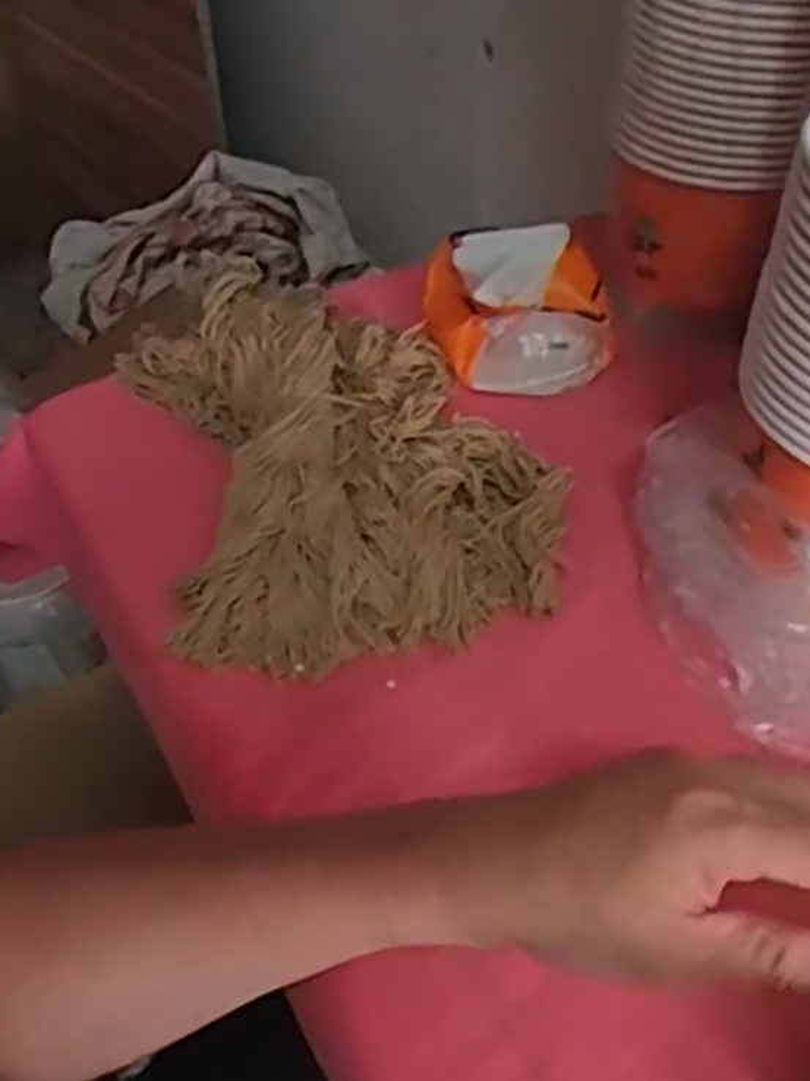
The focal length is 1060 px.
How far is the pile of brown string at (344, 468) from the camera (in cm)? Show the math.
Opposite edges: (119, 360), (552, 608)
True size ~ 32.5 cm
Apparent size = sqrt((552 - 119)**2 + (608 - 360)**2) = 499 px
Depth = focal length * true size / apparent size = 1060 * 32.5 / 499 = 69.0 cm
